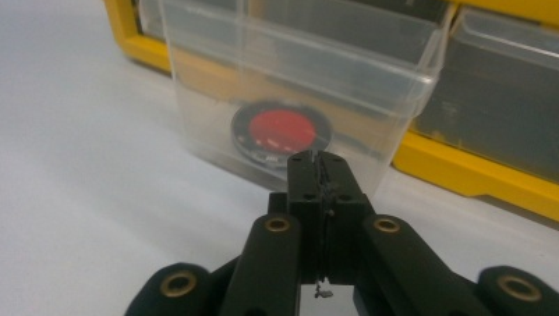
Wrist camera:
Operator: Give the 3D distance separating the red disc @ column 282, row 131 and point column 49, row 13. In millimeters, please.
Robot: 370 millimeters
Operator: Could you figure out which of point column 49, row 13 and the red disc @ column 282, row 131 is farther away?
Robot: point column 49, row 13
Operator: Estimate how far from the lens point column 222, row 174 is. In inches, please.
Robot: 7.7 inches
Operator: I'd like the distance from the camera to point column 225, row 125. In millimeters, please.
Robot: 161 millimeters
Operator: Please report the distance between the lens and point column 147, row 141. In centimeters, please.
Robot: 21.1 centimeters
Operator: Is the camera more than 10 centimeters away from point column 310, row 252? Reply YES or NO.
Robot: NO
